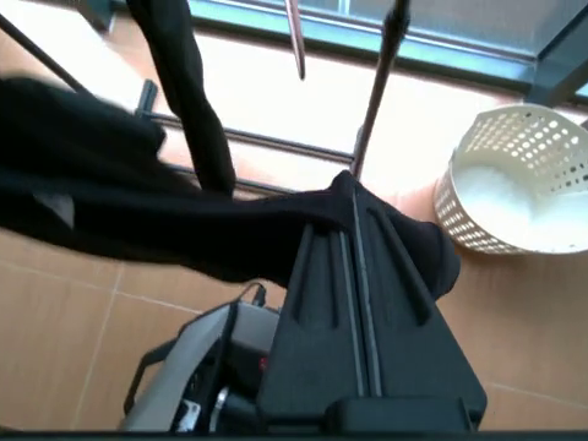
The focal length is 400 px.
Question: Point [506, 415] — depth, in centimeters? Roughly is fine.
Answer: 116 cm

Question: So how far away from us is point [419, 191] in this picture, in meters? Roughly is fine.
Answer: 1.27 m

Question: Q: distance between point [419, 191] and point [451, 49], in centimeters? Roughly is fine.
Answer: 47 cm

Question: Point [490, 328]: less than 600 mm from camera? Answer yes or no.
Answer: no

